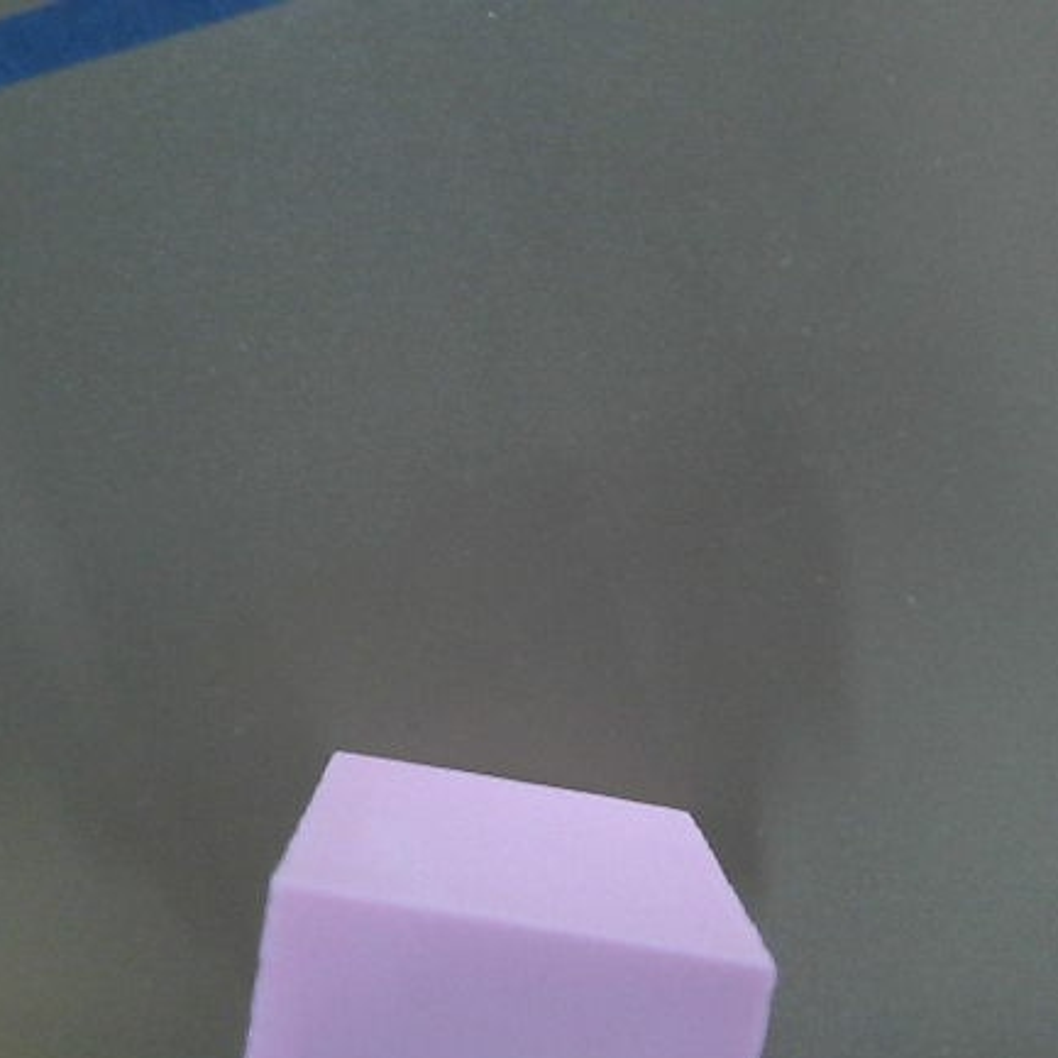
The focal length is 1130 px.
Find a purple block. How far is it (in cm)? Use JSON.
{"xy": [519, 976], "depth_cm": 12.8}
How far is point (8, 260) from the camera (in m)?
0.188
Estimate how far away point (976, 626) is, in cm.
19.7
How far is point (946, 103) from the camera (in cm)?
18.7
